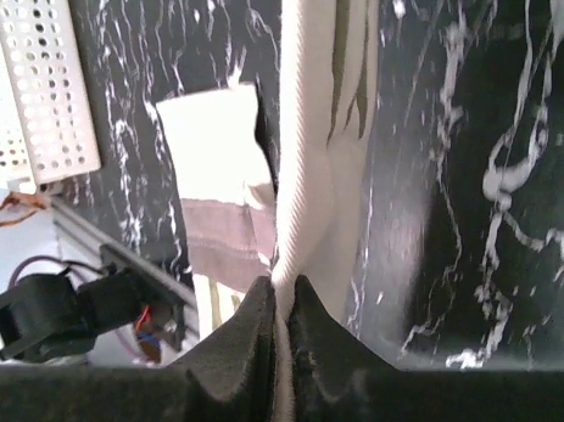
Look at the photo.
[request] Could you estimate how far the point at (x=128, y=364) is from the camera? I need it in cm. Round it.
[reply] 67cm
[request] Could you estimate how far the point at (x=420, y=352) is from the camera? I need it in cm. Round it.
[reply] 28cm
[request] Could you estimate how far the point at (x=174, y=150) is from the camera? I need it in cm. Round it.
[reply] 43cm
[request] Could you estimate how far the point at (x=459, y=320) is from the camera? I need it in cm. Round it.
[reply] 25cm
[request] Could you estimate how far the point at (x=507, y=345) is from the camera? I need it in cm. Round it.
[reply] 24cm
